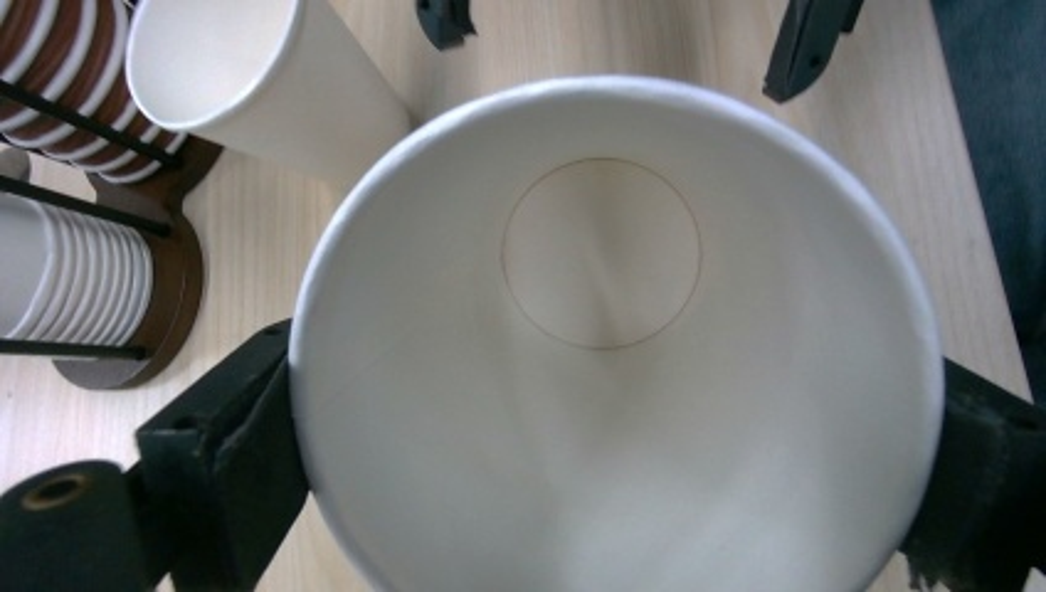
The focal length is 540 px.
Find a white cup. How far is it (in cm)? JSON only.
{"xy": [620, 388], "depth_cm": 12.3}
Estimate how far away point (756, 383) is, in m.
0.089
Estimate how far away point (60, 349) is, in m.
0.231
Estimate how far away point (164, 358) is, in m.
0.273
